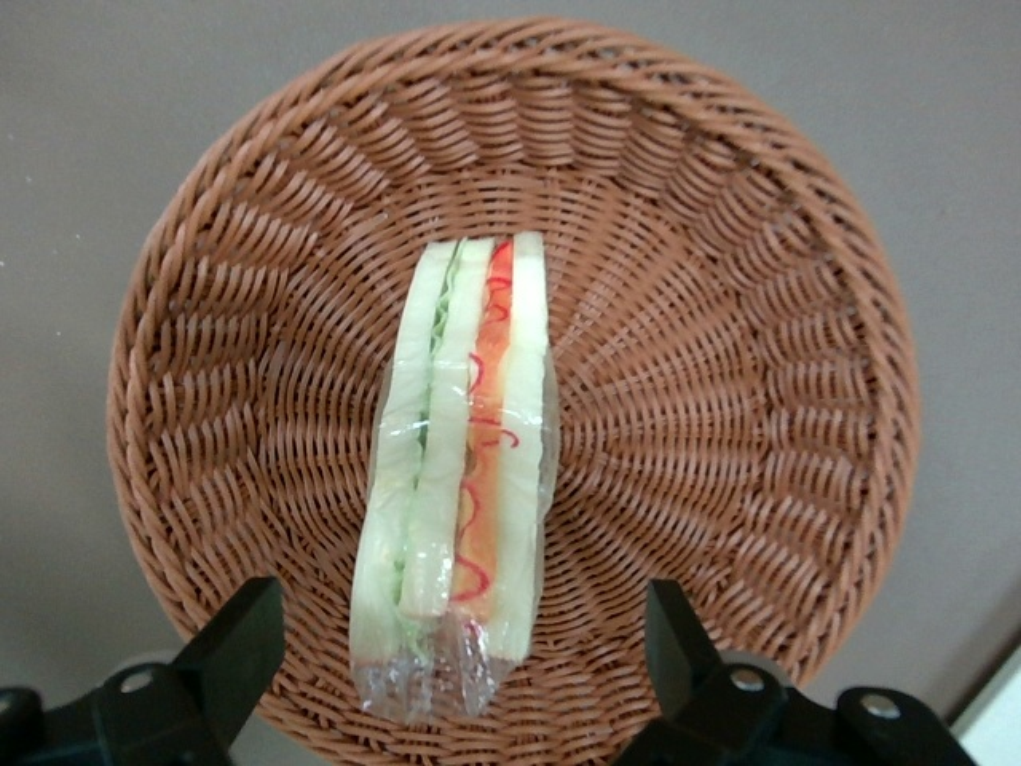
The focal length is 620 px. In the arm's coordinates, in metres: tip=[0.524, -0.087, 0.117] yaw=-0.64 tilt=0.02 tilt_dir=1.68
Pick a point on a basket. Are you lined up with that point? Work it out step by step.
Basket: pixel (736, 358)
Where the gripper would land: (468, 589)
Error right in the image ≈ 0.104 m
Error up in the image ≈ 0.049 m
Image right, in the arm's axes = (cos(yaw), sin(yaw)) = (cos(-0.64), sin(-0.64)) = (0.802, -0.597)
Image up, in the arm's axes = (-sin(yaw), cos(yaw)) = (0.597, 0.802)
Move = error right * image right + error up * image up = 0.104 * (0.802, -0.597) + 0.049 * (0.597, 0.802) = (0.113, -0.023) m
Goal = tip + move = (0.524, -0.087) + (0.113, -0.023) = (0.637, -0.110) m
Length of the move = sqrt(0.113^2 + (-0.023)^2) = 0.115 m
Lined up (within 0.02 m)? 0.115 >= 0.02, so no
